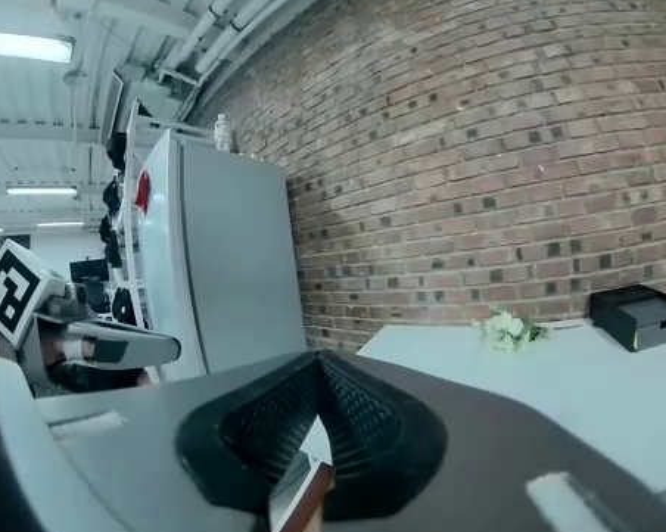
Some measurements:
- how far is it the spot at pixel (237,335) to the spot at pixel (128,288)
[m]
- 0.664 meters
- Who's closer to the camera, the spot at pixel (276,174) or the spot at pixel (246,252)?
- The spot at pixel (246,252)
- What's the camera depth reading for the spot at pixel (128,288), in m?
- 0.834 meters
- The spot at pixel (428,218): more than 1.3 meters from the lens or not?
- Nope
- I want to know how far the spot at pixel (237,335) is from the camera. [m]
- 0.734 meters
